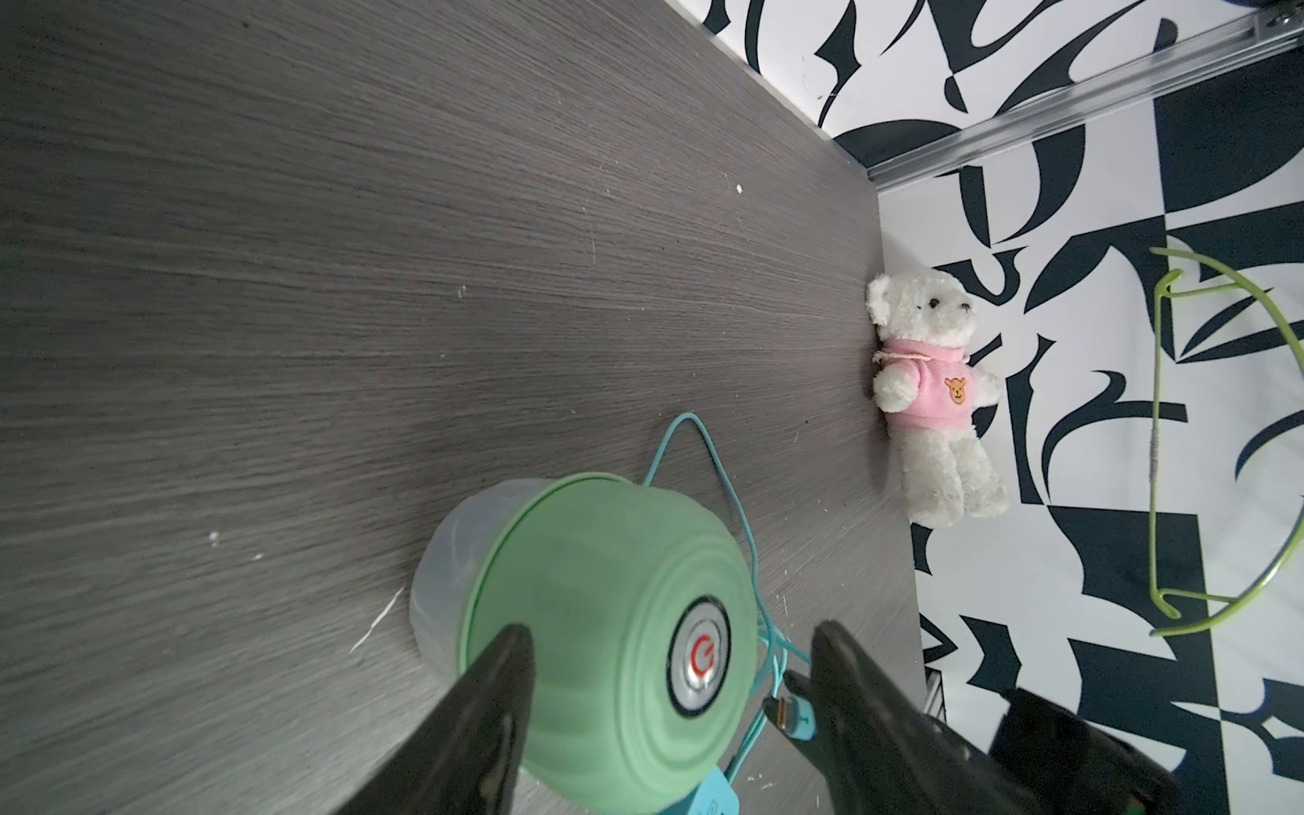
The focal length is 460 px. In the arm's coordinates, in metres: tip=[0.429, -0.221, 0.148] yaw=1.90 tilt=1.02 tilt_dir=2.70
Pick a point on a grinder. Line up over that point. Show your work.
Grinder: pixel (606, 606)
Where the gripper would land: (591, 627)
Error right in the image ≈ 0.004 m
Error up in the image ≈ 0.004 m
Image right, in the arm's axes = (cos(yaw), sin(yaw)) = (cos(1.90), sin(1.90)) = (-0.323, 0.946)
Image up, in the arm's axes = (-sin(yaw), cos(yaw)) = (-0.946, -0.323)
Move = error right * image right + error up * image up = 0.004 * (-0.323, 0.946) + 0.004 * (-0.946, -0.323) = (-0.005, 0.002) m
Target = tip + move = (0.429, -0.221) + (-0.005, 0.002) = (0.424, -0.219) m
Length of the move = sqrt((-0.005)^2 + 0.002^2) = 0.005 m
Already lined up (within 0.02 m)? 0.005 < 0.02, so yes
